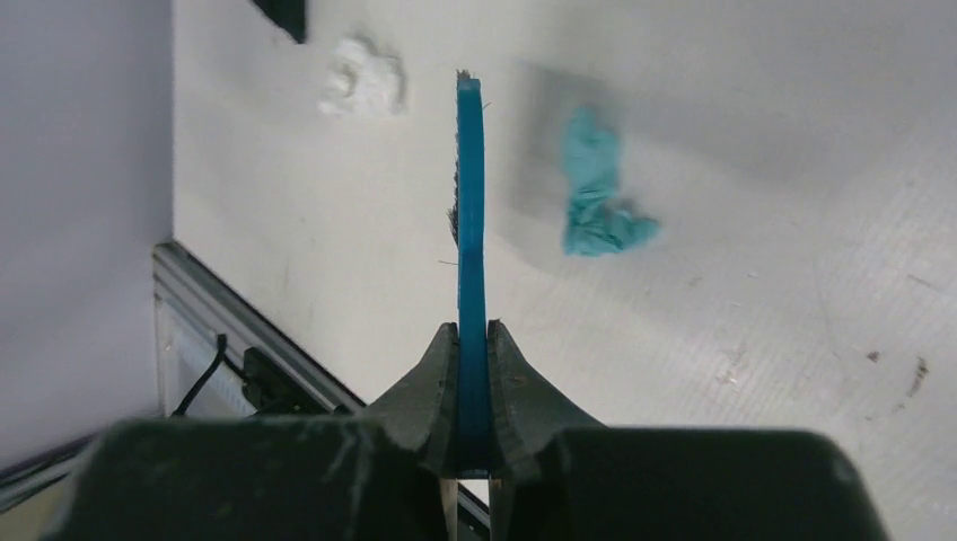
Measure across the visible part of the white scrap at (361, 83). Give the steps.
True span ~ 4.7 cm
Endpoints: (360, 115), (364, 43)
Span in the image = sqrt((364 - 360)**2 + (115 - 43)**2) = 72 px
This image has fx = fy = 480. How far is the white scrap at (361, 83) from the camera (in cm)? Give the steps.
Depth = focal length * true span / span in the image = 480 * 4.7 / 72 = 31.3 cm
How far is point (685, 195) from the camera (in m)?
0.234
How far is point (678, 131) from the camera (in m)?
0.230
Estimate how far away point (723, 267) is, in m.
0.231
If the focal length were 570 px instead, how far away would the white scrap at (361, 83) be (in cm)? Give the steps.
Depth = focal length * true span / span in the image = 570 * 4.7 / 72 = 37.2 cm
